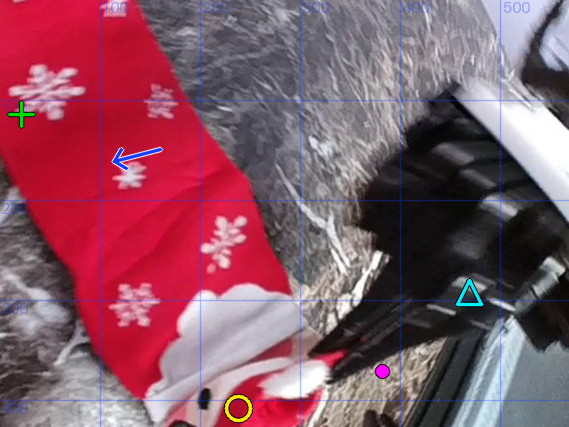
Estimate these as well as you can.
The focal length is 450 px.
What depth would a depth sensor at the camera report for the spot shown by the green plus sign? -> roughly 13.0 centimetres
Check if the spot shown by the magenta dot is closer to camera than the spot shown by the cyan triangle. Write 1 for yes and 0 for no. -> 0
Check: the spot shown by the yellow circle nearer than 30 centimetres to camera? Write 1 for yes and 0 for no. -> 1
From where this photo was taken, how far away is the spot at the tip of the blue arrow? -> roughly 14.9 centimetres
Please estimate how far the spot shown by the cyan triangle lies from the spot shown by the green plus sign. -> roughly 15.5 centimetres
